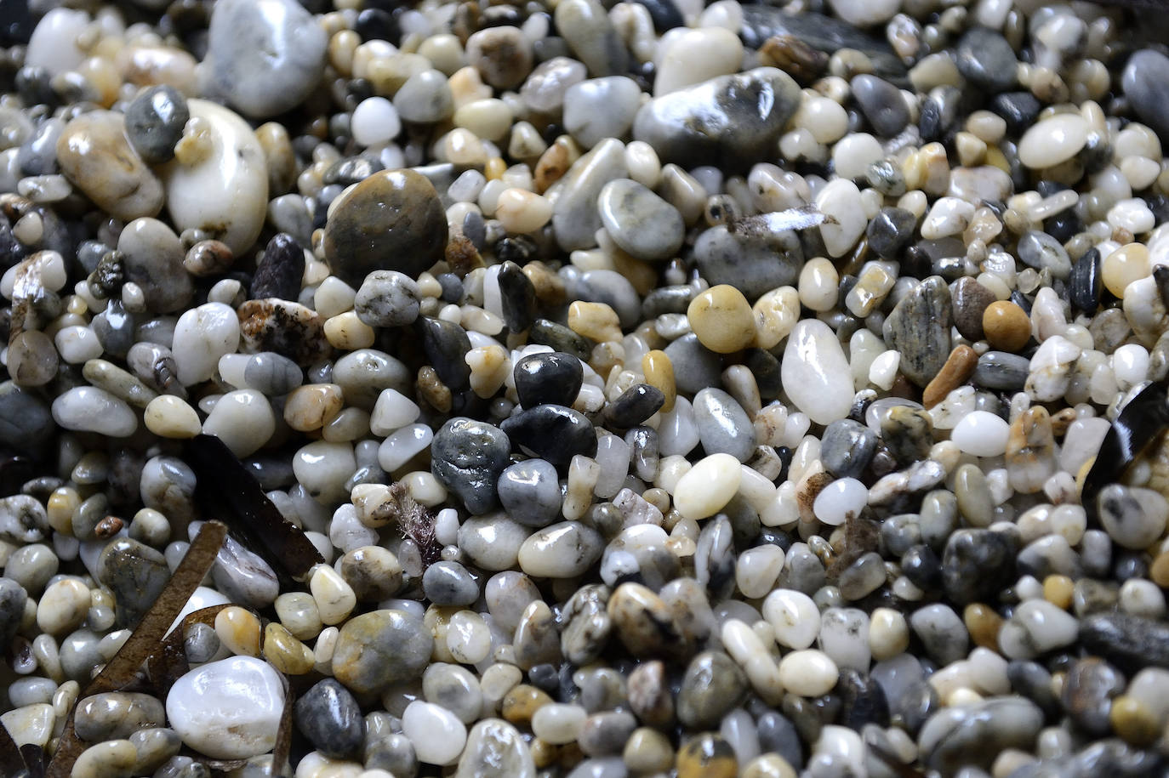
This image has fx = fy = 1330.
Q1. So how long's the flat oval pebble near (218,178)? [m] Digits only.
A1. 0.024

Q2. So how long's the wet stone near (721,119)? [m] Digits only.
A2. 0.026

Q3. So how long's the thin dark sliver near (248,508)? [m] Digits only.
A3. 0.025

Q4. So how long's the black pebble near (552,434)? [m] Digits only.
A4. 0.013

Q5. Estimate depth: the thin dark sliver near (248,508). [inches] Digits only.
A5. 7.3

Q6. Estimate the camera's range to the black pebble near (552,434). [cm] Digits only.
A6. 17.8

